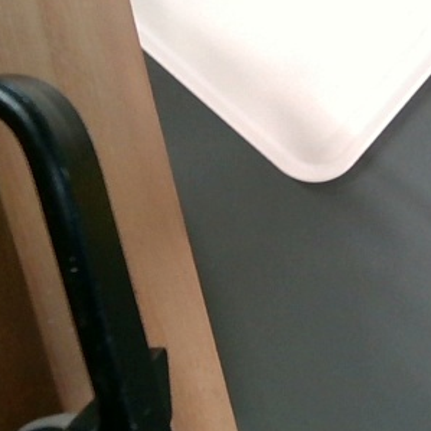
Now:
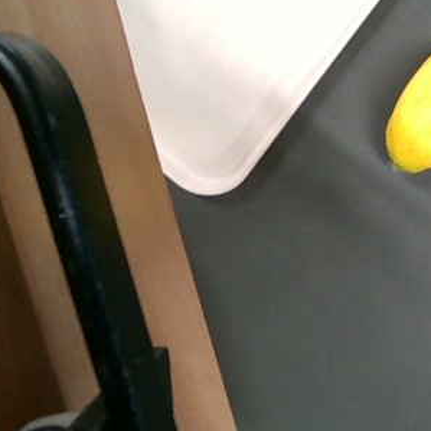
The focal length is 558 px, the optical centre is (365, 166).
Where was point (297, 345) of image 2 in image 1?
[391, 337]
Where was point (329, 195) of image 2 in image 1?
out of view
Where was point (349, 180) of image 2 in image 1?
out of view
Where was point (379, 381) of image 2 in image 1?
out of view
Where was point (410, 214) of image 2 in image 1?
out of view
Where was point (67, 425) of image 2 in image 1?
on the gripper
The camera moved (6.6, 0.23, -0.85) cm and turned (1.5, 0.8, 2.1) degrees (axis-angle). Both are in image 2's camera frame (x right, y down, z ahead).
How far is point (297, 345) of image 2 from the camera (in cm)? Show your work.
Match in image 1: (391, 337)
Lens distortion: small
Without the rotation = (391, 337) rotated by (-1.5, -0.8, -2.1) degrees = (390, 352)
Parallax in x = 390 - 297 = 93 px
Pixels from centre = 390 - 365 = 25 px
Depth = (focal length * move right - pixels from centre * move ahead) / parallax = (558 * 6.6 - 25 * (-0.85)) / 93 = (3682.8 - (-21.25)) / 93 = 3704.05 / 93 = 39.8 cm
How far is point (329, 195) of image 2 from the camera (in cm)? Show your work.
Match in image 1: out of view, so can't triangulate
Estimated depth ≈ 37.7 cm
